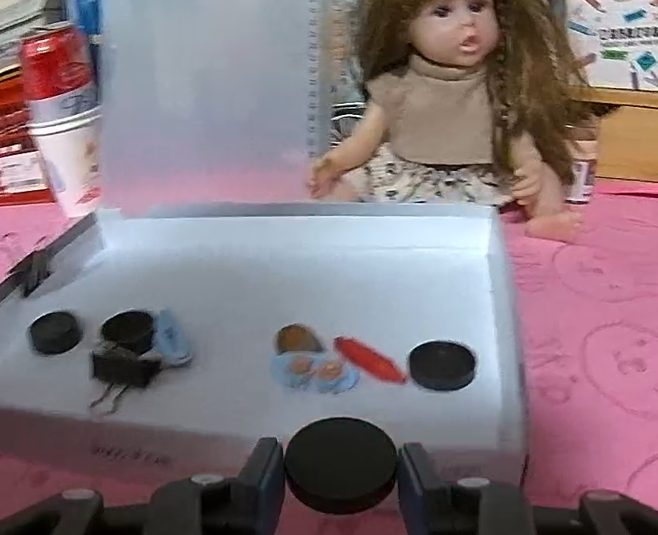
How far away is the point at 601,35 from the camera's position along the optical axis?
1.499 feet

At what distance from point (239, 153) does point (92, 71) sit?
0.17 meters

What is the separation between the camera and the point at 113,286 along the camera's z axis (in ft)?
1.27

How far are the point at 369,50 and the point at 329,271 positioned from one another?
0.629ft

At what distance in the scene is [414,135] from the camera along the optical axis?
0.46m

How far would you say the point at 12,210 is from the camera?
1.911 feet

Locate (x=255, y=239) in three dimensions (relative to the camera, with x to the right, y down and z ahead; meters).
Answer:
(-0.052, -0.020, 0.417)

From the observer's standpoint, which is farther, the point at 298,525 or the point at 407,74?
the point at 407,74

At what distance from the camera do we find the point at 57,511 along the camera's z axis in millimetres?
79

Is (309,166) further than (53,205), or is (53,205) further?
(53,205)

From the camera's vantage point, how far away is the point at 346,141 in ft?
1.56

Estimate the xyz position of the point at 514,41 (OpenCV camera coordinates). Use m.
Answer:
(0.138, -0.171, 0.411)

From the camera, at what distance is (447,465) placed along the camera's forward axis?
19.4cm

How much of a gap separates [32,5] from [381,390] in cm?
50.5

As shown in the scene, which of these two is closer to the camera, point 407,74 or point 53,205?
point 407,74

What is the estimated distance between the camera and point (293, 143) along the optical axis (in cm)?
48.3

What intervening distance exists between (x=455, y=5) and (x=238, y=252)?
23.6 cm

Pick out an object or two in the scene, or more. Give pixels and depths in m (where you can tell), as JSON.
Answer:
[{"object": "black disc", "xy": [340, 466]}, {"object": "black binder clip", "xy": [124, 370], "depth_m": 0.284}]
